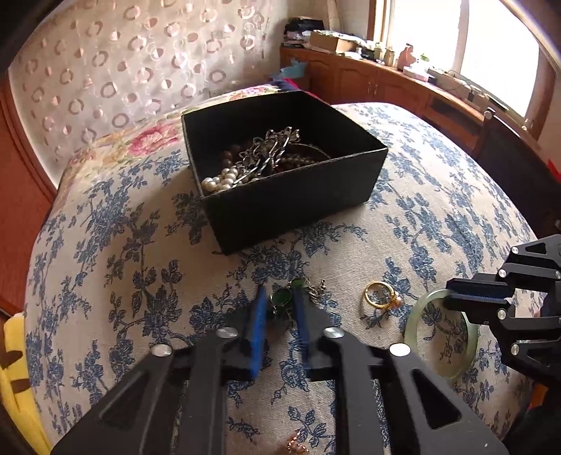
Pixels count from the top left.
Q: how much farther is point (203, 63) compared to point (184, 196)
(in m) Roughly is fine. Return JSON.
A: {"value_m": 1.13}
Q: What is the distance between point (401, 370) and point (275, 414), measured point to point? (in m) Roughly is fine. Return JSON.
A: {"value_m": 0.08}
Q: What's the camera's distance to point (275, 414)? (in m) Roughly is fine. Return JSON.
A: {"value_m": 0.09}
